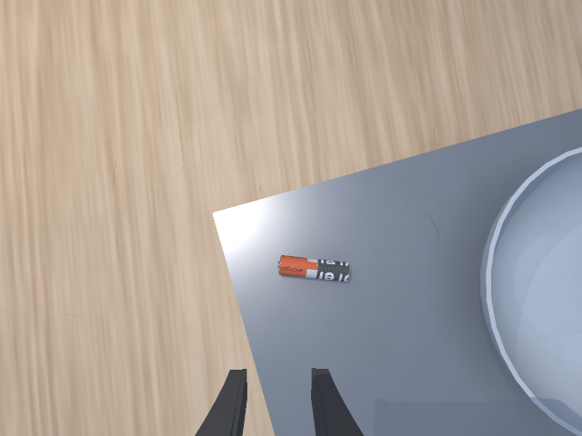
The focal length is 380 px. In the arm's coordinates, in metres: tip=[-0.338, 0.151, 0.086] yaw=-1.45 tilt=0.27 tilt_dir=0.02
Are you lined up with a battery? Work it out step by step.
Battery: at (314, 268)
Going straight down, the gripper lands at: (272, 306)
Error right in the image ≈ 0.030 m
Error up in the image ≈ 0.028 m
Image right, in the arm's axes = (cos(yaw), sin(yaw)) = (cos(-1.45), sin(-1.45)) = (0.121, -0.993)
Image up, in the arm's axes = (-sin(yaw), cos(yaw)) = (0.993, 0.121)
Move = error right × image right + error up × image up = 0.030 × (0.121, -0.993) + 0.028 × (0.993, 0.121) = (0.031, -0.026) m
New position = tip + move = (-0.338, 0.151) + (0.031, -0.026) = (-0.307, 0.125) m
Length of the move = √(0.031² + (-0.026)²) = 0.040 m
Lined up (within 0.02 m)? 0.040 ≥ 0.02, so no
